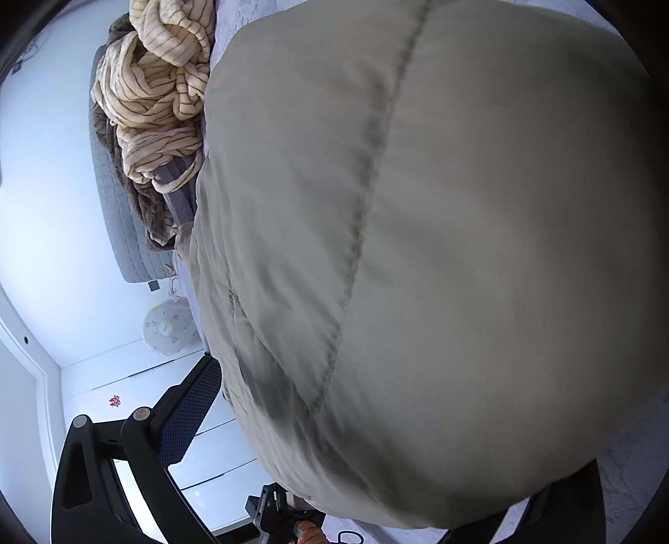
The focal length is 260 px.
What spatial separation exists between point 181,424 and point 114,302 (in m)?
2.418

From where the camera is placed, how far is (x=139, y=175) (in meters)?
0.333

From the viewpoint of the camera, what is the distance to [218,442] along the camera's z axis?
1617mm

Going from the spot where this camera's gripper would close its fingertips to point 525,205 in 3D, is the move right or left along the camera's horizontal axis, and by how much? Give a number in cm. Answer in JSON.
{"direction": "right", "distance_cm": 3.2}

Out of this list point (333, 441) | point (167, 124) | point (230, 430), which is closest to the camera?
point (333, 441)

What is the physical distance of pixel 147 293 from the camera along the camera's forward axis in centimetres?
187.5

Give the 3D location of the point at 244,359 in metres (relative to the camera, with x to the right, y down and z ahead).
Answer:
(-0.032, 0.029, 0.095)

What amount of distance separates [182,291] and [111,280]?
720 mm

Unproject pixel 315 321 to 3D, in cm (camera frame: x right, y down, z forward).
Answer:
(-0.2, 0.7, 4.8)

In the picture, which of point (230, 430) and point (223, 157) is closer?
point (223, 157)

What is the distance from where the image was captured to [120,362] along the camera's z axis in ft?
5.969

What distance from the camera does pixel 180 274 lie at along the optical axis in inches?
54.15

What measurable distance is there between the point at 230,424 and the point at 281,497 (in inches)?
71.13

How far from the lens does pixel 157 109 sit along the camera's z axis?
0.279 metres

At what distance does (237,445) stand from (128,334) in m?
1.515

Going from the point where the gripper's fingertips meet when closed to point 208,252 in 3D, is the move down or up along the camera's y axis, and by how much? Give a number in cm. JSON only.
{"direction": "up", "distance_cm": 5.2}

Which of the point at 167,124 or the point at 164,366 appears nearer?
the point at 167,124

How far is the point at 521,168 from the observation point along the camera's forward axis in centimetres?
2.9

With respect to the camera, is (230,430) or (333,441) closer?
(333,441)

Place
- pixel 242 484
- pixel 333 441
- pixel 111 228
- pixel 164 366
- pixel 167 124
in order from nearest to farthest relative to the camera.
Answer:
pixel 333 441
pixel 167 124
pixel 111 228
pixel 242 484
pixel 164 366

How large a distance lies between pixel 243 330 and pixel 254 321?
0.75 inches

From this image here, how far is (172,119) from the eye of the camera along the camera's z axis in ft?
1.086

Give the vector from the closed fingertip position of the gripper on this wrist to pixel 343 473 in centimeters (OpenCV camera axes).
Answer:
(0.3, 1.4, -7.4)

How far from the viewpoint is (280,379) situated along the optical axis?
7.1cm

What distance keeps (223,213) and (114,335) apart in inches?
107.83

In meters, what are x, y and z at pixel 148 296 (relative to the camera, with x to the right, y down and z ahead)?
(-1.594, 0.091, 1.894)

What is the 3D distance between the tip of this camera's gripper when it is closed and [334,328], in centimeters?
8.9
